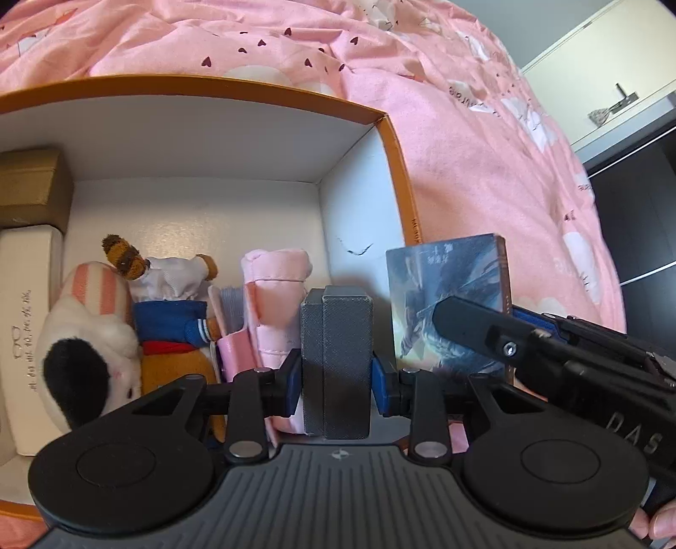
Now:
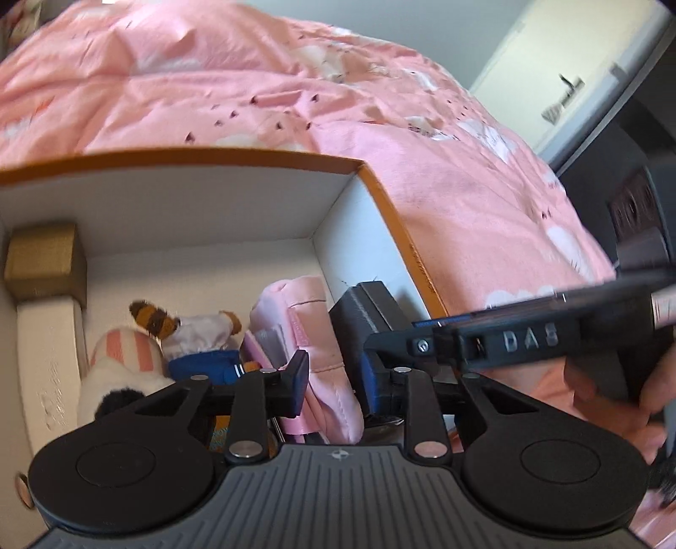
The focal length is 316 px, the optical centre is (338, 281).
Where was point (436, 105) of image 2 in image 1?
[483, 75]
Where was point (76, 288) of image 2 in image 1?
[56, 216]
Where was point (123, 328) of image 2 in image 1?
[92, 263]
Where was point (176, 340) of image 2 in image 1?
[143, 283]
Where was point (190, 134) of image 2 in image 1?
[208, 58]
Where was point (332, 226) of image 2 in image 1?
[339, 180]
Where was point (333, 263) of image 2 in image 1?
[332, 218]
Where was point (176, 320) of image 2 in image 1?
[146, 262]
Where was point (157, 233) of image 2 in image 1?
[150, 161]
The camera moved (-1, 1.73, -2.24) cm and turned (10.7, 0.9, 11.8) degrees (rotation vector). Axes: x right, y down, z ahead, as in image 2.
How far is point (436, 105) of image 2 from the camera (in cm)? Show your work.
Match in image 1: (483, 75)
Lens distortion: too large to triangulate
Estimated depth ≈ 76.1 cm
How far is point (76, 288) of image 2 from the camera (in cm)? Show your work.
Match in image 1: (56, 216)
Lens distortion: too large to triangulate
Estimated depth ≈ 17.0 cm
